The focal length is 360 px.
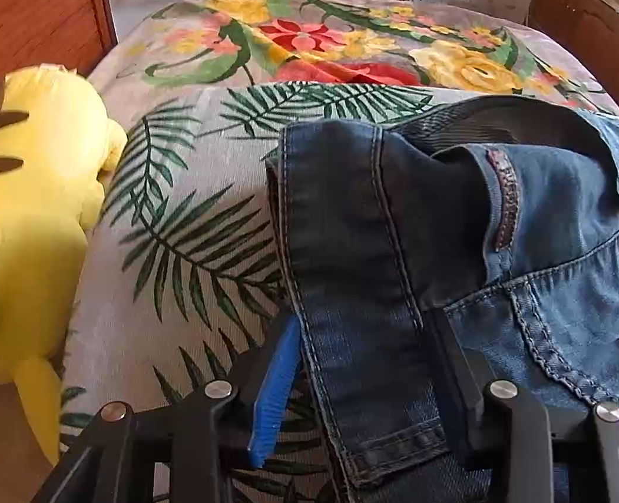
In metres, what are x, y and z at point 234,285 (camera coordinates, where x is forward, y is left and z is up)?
(0.160, 0.033, -0.015)

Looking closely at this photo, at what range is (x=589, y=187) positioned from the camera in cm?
12.2

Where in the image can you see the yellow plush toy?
(10, 213)

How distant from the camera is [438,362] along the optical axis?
8.7 centimetres

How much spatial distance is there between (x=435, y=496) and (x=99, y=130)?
493mm

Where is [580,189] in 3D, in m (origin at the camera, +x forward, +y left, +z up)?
(0.120, -0.112, 0.025)

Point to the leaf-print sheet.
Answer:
(175, 213)

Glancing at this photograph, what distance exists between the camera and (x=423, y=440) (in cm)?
9.7

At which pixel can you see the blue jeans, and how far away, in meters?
[576, 261], 0.122 meters

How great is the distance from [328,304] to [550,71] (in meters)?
1.15

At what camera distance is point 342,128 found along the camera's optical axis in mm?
141

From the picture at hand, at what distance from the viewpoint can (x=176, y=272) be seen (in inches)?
6.39

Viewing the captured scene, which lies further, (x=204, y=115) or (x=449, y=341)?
(x=204, y=115)

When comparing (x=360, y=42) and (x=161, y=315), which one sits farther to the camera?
(x=360, y=42)

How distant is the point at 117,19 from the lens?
1486 mm

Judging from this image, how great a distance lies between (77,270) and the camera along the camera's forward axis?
348mm

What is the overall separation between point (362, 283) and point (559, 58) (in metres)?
1.30

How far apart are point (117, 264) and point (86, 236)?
287 millimetres

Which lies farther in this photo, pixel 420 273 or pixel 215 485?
pixel 420 273

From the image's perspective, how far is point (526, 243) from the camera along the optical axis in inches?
4.59
